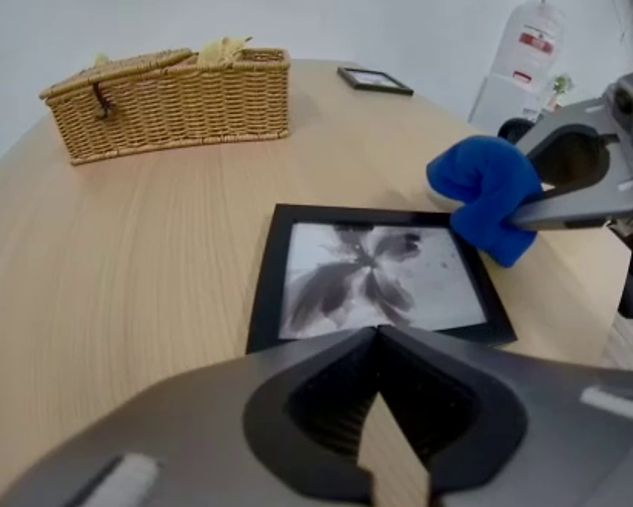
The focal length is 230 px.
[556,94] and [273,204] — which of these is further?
[556,94]

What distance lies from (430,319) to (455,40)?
50.78 inches

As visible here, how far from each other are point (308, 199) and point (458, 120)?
16.08 inches

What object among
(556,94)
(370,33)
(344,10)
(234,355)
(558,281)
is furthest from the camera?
(556,94)

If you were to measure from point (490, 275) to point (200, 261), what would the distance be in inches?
8.37

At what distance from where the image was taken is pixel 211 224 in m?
0.178

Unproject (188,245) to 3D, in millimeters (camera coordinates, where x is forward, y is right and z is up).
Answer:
(165, -93, 4)

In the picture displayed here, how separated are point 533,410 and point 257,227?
17.9cm

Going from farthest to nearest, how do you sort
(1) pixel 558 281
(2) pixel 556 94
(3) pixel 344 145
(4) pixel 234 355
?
(2) pixel 556 94 > (3) pixel 344 145 > (1) pixel 558 281 > (4) pixel 234 355

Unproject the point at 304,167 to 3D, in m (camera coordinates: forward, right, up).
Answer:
(0.228, -0.015, 0.087)

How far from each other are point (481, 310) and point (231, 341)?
5.84 inches

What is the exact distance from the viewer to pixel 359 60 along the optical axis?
0.709 metres

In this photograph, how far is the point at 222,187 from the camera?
20.5cm

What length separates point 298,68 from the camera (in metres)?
0.541

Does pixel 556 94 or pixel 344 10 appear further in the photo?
pixel 556 94

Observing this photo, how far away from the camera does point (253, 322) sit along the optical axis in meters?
0.122

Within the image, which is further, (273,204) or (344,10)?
(344,10)

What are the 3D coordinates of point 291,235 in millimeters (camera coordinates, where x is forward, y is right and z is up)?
(160, -17, 12)

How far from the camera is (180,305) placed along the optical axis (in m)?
0.138

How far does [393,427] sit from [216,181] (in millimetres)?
229

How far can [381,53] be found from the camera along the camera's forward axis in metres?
0.696

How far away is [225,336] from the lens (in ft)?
0.423

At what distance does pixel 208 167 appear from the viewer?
0.224m
